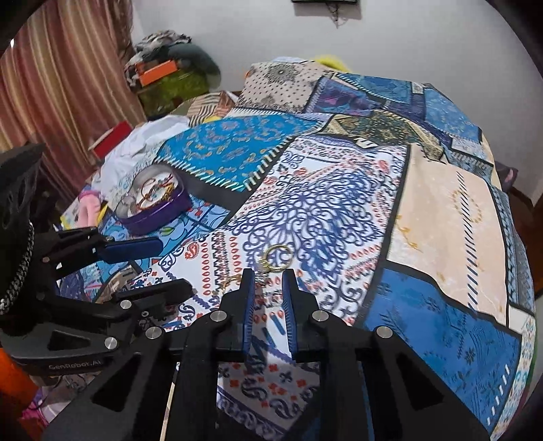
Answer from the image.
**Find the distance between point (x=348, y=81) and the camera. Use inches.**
19.6

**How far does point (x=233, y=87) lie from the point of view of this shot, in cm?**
144.7

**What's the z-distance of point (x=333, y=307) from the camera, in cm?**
11.6

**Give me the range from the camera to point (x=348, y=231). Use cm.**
15.0

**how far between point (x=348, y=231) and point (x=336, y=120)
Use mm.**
310

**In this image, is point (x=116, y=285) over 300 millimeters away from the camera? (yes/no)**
No

